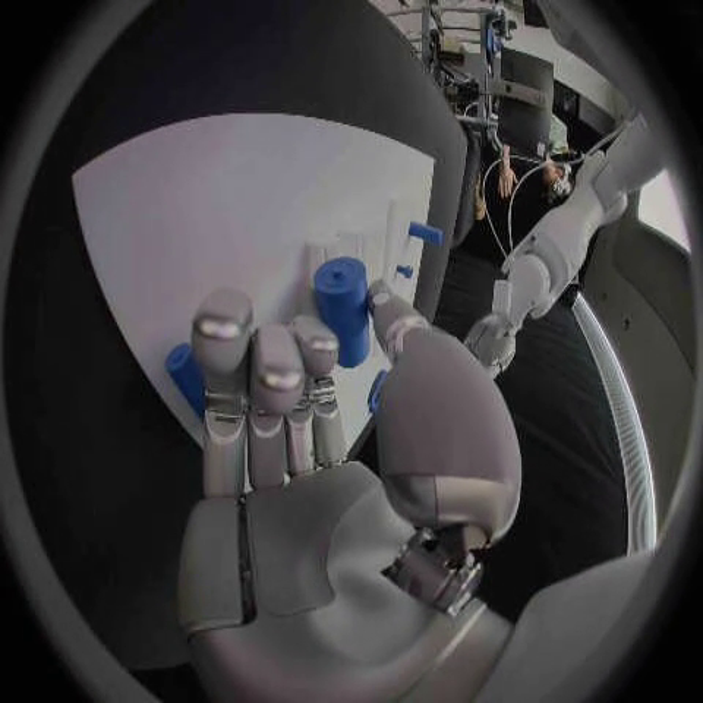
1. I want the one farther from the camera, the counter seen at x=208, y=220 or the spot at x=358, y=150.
the spot at x=358, y=150
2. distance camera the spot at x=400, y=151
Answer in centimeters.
17 centimeters
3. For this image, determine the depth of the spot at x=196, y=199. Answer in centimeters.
6 centimeters
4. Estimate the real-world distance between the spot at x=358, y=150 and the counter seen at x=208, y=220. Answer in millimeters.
123 millimeters
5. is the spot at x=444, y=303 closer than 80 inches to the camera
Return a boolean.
true
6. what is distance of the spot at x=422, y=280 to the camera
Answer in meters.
0.41 meters
